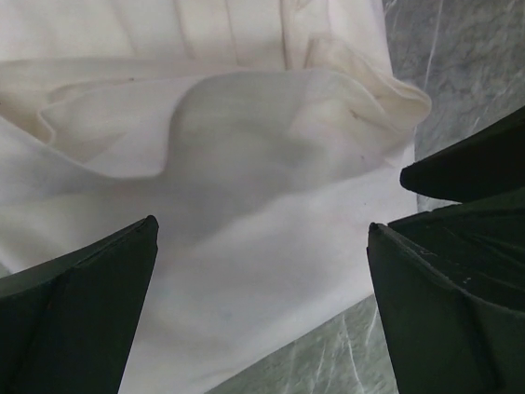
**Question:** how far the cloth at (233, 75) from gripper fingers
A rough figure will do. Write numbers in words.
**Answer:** Seven centimetres

